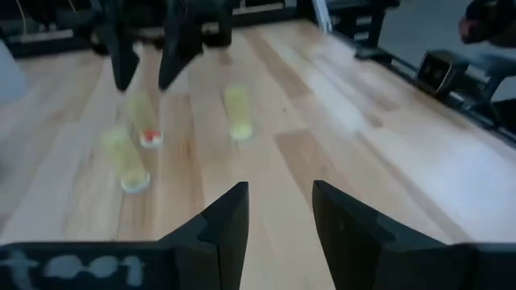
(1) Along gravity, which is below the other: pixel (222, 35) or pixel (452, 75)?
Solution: Pixel (452, 75) is lower.
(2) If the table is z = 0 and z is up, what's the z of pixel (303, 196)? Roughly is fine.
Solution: Its height is 0 mm.
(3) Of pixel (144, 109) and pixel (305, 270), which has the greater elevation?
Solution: Pixel (144, 109) is higher.
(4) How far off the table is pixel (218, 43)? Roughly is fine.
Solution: It's 80 mm up.
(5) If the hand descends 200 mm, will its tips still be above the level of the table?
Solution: No
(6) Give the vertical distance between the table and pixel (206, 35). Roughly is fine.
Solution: It's 91 mm up.
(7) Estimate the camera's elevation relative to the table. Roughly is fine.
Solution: The camera is at 189 mm.
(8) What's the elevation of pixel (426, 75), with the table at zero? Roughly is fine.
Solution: It's 24 mm up.
